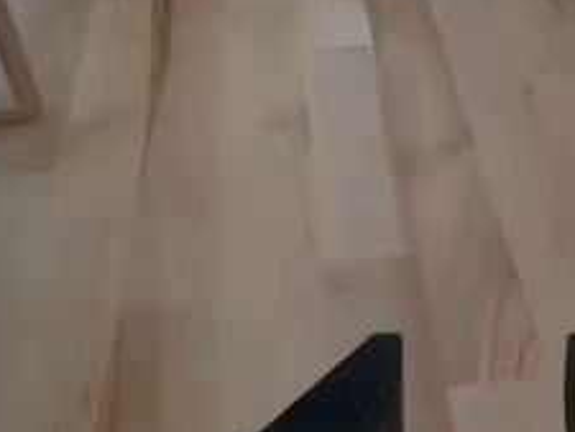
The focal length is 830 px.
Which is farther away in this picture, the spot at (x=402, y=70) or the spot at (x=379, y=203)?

The spot at (x=402, y=70).

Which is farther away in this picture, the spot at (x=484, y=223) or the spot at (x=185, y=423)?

The spot at (x=484, y=223).

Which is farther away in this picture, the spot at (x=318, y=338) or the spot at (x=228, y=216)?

The spot at (x=228, y=216).

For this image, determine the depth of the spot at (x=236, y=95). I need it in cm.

51.6 cm.

